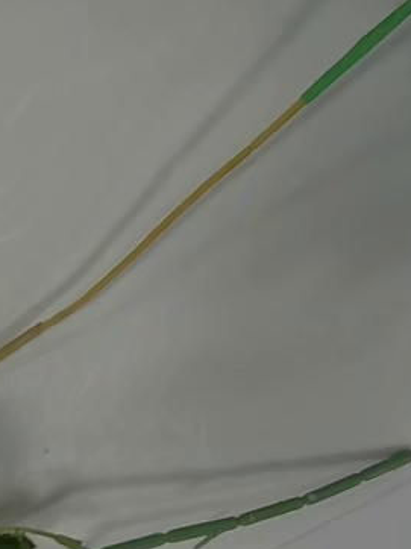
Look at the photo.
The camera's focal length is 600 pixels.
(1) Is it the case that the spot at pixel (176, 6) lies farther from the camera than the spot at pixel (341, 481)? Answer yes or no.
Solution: No
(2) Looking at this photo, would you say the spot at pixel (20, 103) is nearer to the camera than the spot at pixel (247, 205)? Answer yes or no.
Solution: Yes
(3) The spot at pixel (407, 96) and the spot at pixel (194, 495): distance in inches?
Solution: 7.4
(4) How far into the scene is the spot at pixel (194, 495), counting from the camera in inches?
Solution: 10.6
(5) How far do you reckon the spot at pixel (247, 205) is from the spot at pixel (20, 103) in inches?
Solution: 3.5
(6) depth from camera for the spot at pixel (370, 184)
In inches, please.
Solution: 9.4
